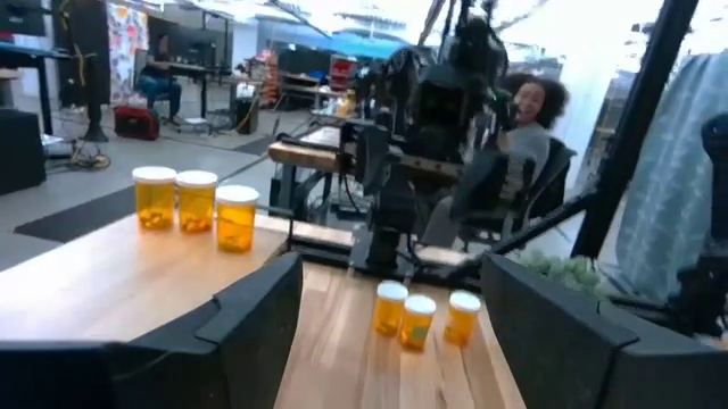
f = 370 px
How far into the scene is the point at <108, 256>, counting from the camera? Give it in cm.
36.9 centimeters.

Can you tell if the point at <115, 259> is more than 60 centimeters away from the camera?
No.

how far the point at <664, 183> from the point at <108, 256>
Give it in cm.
324.3 centimeters.

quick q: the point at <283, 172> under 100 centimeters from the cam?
No.

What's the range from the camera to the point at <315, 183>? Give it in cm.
244.7 centimeters.

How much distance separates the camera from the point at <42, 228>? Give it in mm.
2209 millimeters.

